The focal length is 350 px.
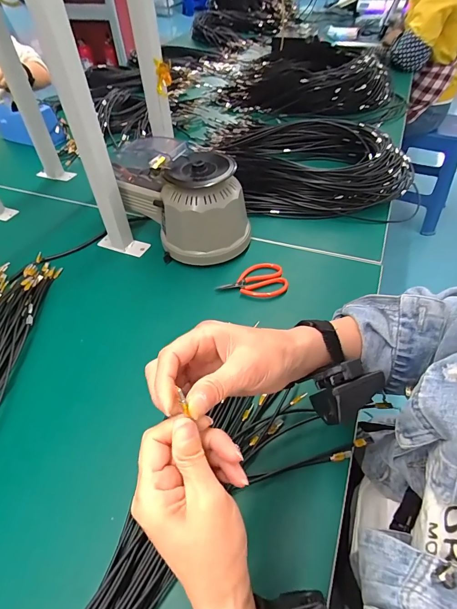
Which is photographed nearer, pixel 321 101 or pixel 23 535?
pixel 23 535

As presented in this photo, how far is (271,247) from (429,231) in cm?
166.2

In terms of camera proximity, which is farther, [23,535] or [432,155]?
[432,155]

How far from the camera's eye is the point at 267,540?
35.1 cm

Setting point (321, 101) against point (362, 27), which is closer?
point (321, 101)

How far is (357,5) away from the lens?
183.4cm

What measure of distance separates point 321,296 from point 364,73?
79.3 cm

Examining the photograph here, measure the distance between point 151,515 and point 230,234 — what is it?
18.86 inches

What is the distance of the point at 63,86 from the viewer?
0.460 metres

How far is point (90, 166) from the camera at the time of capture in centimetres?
55.2

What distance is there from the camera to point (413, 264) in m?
1.897

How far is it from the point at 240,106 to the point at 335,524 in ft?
3.828

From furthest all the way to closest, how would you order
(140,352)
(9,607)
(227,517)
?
(140,352), (9,607), (227,517)

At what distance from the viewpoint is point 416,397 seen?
0.295 m

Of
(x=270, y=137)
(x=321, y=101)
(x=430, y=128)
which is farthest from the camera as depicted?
(x=430, y=128)

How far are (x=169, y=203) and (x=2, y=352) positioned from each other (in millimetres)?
326

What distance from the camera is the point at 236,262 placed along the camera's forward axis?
0.610 m

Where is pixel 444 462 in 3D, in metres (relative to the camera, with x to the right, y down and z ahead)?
(0.166, 0.121, 0.266)

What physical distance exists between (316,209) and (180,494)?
60.2 centimetres

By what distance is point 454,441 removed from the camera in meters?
0.251

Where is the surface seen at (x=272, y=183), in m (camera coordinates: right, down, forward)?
(0.092, -0.252, 0.720)

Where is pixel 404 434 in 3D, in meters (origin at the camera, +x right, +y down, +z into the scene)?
(0.162, 0.120, 0.319)

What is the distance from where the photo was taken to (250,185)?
741mm
